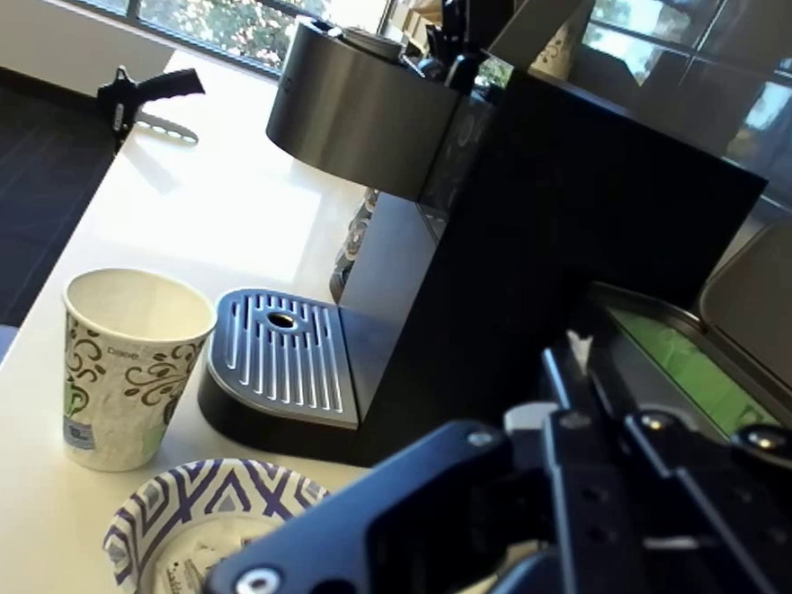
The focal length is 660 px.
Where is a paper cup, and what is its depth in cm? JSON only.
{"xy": [139, 317], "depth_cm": 45.2}
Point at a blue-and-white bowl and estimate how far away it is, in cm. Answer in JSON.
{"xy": [219, 492], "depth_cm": 42.9}
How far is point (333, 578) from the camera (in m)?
0.087
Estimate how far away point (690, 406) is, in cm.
37.6
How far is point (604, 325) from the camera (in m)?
0.450
